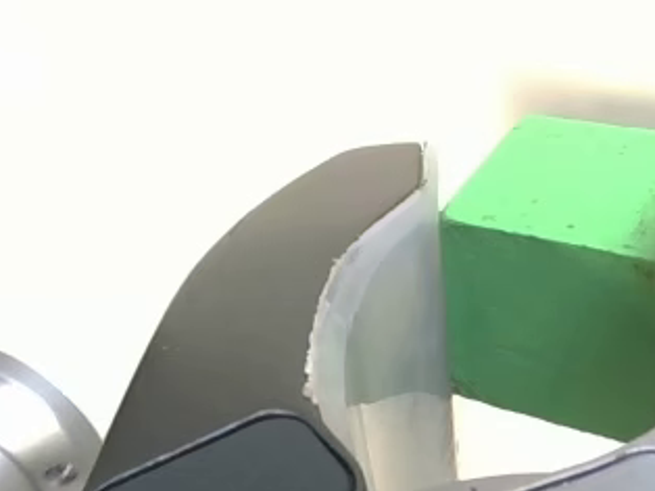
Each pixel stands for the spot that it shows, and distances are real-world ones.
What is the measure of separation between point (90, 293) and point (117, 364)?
0.111 feet

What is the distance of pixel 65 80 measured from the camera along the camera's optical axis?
272 millimetres

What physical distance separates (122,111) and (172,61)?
3.0 centimetres

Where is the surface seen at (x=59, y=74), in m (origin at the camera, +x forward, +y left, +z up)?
(0.272, 0.084, 0.055)

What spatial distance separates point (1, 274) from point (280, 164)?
0.156 m

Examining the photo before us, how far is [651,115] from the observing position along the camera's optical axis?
0.181 meters

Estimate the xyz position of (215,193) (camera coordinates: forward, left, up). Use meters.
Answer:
(0.265, 0.034, 0.017)

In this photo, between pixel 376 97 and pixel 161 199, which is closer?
pixel 376 97

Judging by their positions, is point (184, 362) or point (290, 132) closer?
point (184, 362)

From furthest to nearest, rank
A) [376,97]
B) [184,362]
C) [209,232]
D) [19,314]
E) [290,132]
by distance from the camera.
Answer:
[19,314], [209,232], [290,132], [376,97], [184,362]

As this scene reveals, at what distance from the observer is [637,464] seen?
59 millimetres

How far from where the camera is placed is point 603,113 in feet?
0.615

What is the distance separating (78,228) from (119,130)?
0.052 m

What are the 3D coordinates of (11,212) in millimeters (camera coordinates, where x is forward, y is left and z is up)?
(320, 116, 13)

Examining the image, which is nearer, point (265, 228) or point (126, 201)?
point (265, 228)

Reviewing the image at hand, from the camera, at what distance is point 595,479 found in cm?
5.9

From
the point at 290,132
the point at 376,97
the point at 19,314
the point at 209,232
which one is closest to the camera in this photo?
the point at 376,97

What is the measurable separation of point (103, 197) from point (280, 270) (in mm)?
213

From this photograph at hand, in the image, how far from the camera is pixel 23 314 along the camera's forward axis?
0.351m

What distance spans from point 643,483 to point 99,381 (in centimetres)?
31.7

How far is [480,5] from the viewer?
190 millimetres

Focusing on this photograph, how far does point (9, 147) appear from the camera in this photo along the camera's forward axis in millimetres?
302

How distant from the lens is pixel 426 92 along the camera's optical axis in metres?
0.209
